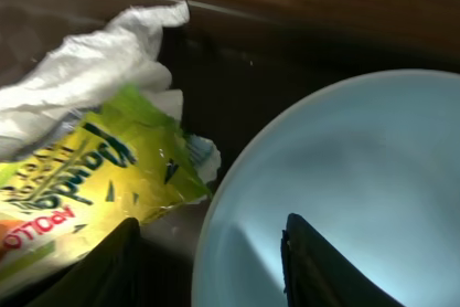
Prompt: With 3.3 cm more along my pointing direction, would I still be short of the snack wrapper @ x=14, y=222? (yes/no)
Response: no

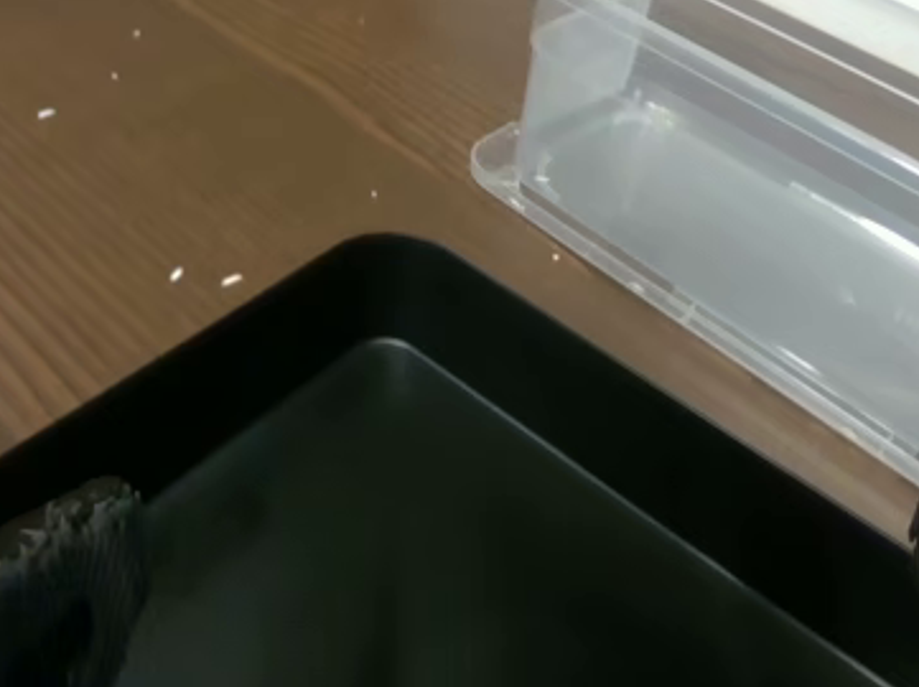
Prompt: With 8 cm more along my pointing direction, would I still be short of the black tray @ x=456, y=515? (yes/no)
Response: yes

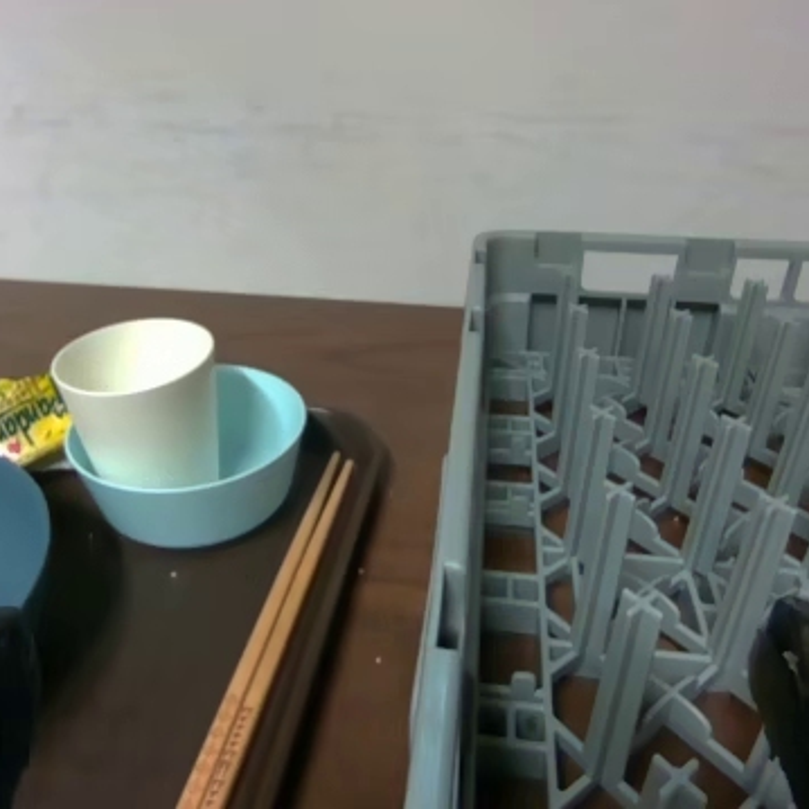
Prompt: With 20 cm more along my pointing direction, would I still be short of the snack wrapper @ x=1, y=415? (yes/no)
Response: yes

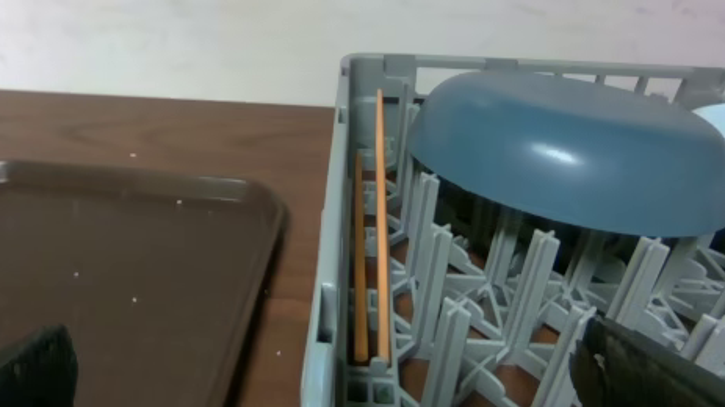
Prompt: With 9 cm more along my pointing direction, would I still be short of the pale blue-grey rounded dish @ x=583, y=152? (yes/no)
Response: yes

